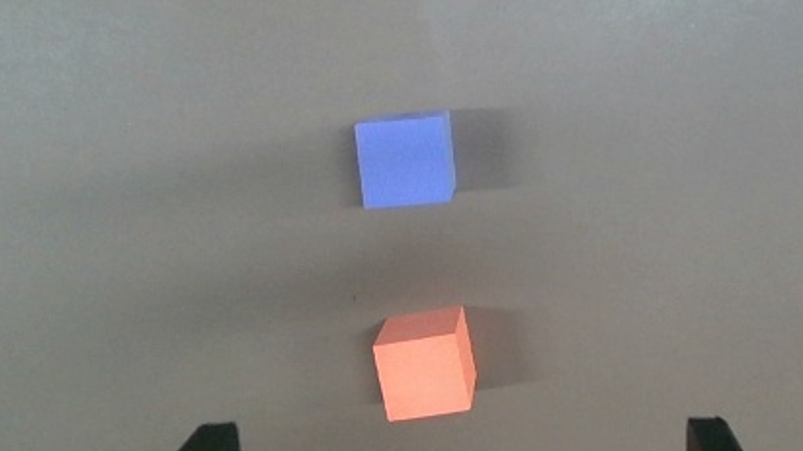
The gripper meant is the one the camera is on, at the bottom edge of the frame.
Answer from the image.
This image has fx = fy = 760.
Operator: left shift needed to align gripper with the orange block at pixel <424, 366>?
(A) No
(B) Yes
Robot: B
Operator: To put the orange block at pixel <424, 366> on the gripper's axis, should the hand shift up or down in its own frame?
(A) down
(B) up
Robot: A
